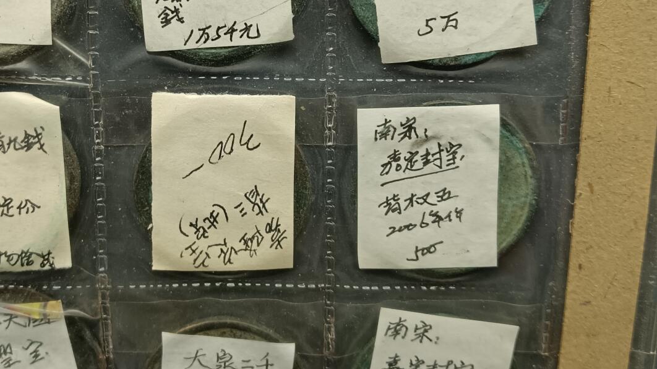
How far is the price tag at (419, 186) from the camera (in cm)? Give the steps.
Edge pixels: (432, 106), (432, 270)
True size ≈ 3.0 cm
Size in the image = 270 - 106 = 164 px
Focal length ≈ 840 px
Depth = focal length * true size / size in the image = 840 * 3.0 / 164 = 15.4 cm
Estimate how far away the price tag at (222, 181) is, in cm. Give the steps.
Edge pixels: (222, 94), (222, 272)
True size ≈ 3.3 cm
Size in the image = 272 - 94 = 178 px
Depth = focal length * true size / size in the image = 840 * 3.3 / 178 = 15.6 cm
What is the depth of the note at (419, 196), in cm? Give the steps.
Edge pixels: (428, 106), (428, 269)
True size ≈ 3.0 cm
Size in the image = 269 - 106 = 163 px
Depth = focal length * true size / size in the image = 840 * 3.0 / 163 = 15.5 cm
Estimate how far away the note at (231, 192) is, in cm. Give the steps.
Edge pixels: (222, 95), (222, 272)
True size ≈ 3.2 cm
Size in the image = 272 - 95 = 177 px
Depth = focal length * true size / size in the image = 840 * 3.2 / 177 = 15.2 cm
